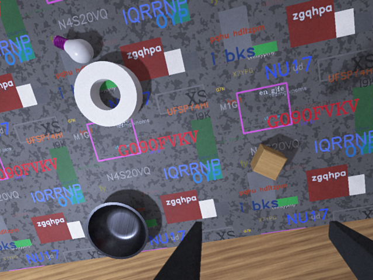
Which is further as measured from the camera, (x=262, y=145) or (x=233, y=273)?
(x=233, y=273)

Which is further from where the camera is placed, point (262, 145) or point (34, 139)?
point (34, 139)

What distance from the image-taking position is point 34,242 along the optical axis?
32.8 cm

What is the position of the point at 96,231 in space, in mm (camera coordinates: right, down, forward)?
(-108, 112, 296)

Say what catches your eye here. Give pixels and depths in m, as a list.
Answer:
- block (268, 161): 0.233 m
- bulb (75, 48): 0.238 m
- bowl (116, 230): 0.302 m

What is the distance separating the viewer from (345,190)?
0.254 m

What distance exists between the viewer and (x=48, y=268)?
337mm

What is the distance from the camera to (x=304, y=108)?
24.1cm

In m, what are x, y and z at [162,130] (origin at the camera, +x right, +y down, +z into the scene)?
(-0.027, -0.010, 0.268)

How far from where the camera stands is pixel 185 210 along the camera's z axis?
11.31 inches

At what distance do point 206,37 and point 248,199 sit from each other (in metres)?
0.187

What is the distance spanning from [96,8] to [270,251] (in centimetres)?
33.9

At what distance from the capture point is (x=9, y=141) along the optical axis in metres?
0.297

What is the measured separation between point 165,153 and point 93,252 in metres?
0.170

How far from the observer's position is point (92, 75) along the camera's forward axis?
246 millimetres

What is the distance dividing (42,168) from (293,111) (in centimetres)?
30.1

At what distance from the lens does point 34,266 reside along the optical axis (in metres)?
0.337
